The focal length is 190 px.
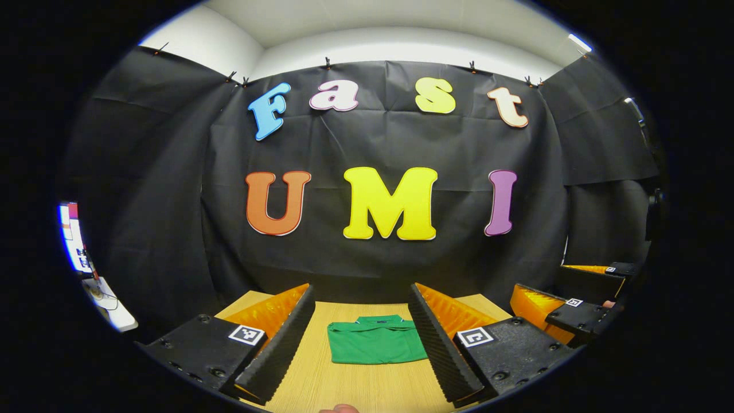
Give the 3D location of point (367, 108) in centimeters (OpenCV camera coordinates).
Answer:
(0.6, -47.2, 64.8)

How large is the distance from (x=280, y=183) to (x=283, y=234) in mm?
227

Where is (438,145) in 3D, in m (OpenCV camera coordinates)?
(0.288, -0.286, 0.643)

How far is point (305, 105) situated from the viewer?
658mm

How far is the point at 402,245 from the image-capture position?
66.5 cm

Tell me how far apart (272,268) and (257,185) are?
1.313 ft

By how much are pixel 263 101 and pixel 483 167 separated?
3.509ft

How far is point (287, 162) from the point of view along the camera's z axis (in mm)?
670

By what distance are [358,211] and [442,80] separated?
808 millimetres

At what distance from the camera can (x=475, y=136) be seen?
62.3 cm

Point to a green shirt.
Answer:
(376, 342)

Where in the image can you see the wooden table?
[355,387]

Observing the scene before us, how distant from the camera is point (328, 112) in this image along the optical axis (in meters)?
0.64

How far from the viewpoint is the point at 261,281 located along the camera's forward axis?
2.202 feet

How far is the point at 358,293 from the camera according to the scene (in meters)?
0.68

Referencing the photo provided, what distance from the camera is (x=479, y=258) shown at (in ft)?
2.08
